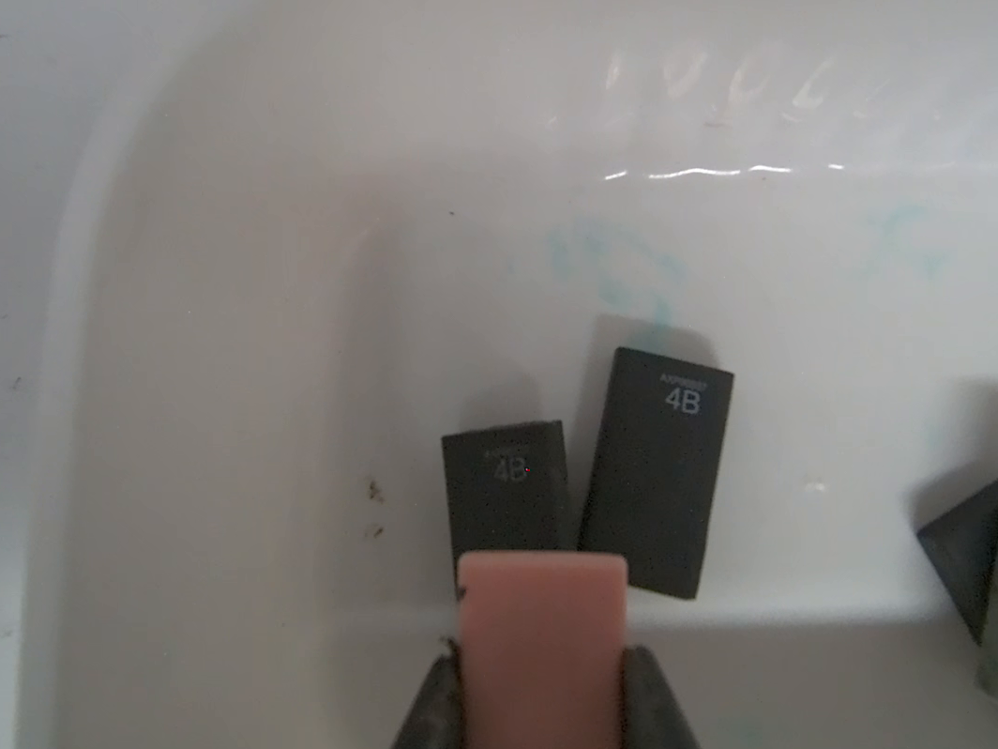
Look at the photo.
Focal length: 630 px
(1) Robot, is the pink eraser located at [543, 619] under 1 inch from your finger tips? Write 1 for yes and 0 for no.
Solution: 1
